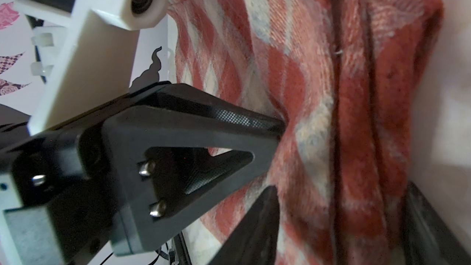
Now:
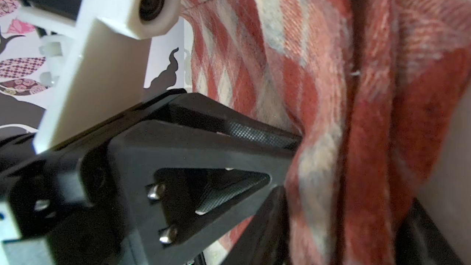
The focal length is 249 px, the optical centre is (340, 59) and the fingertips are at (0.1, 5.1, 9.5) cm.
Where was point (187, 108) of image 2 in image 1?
[175, 96]
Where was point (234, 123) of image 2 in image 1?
[219, 109]
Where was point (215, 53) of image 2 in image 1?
[201, 48]
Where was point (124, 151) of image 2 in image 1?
[117, 131]
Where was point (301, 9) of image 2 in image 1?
[286, 3]
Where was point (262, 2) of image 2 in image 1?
out of view
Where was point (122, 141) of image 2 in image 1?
[115, 122]
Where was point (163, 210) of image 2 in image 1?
[153, 186]
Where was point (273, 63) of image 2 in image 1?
[259, 52]
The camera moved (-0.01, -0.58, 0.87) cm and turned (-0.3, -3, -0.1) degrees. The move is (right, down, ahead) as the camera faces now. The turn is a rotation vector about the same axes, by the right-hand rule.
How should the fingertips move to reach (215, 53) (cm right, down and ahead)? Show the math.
In image 1: (201, 48)
Lens distortion: small
Without the rotation = (201, 48) rotated by (0.3, 3, 0.1) degrees = (218, 47)
Parallax in y = 47 - 53 = -6 px, too small to triangulate
Depth by eye ≈ 23.0 cm
Right of the camera = (x - centre x) × depth / focal length = (215 - 340) × 23.0 / 249 = -11.5 cm
Down from the camera = (y - centre y) × depth / focal length = (53 - 59) × 23.0 / 249 = -0.6 cm
Offset = (right, down, depth) - fingertips = (-11.5, -0.6, 23.0) - (0.1, 5.1, 9.5) = (-11.6, -5.7, 13.5) cm
Between the fingers? no
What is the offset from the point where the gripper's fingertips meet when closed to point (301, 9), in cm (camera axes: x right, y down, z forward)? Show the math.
In image 1: (286, 3)
Lens distortion: small, but non-square pixels can throw off triangulation
Depth by eye ≈ 8.6 cm
Right of the camera = (x - centre x) × depth / focal length = (301 - 340) × 8.6 / 249 = -1.3 cm
Down from the camera = (y - centre y) × depth / focal length = (9 - 59) × 8.6 / 249 = -1.7 cm
Offset = (right, down, depth) - fingertips = (-1.3, -1.7, 8.6) - (0.1, 5.1, 9.5) = (-1.4, -6.8, -0.9) cm
Between the fingers? no
